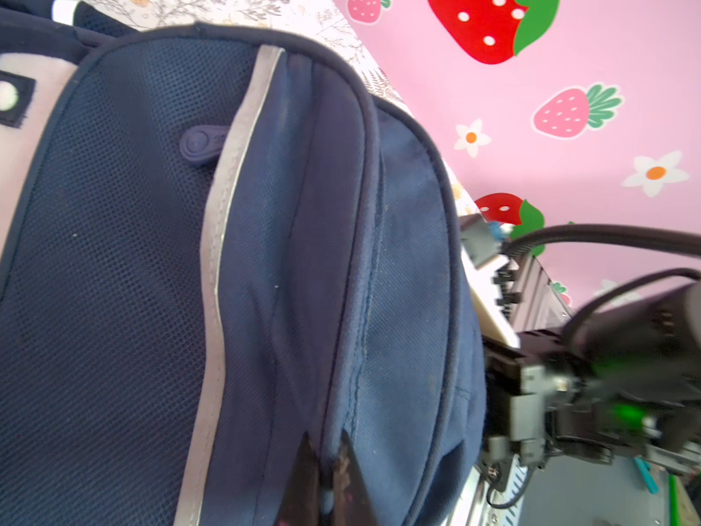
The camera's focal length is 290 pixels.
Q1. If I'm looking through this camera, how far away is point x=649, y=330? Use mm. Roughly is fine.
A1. 177 millimeters.

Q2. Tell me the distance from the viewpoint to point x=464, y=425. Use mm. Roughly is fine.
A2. 127 millimeters.

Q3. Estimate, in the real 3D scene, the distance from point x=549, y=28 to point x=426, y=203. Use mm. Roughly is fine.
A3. 488 millimeters.

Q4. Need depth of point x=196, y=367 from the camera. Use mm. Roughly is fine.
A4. 119 millimeters.

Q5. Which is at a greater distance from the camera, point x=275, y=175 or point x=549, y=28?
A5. Point x=549, y=28.

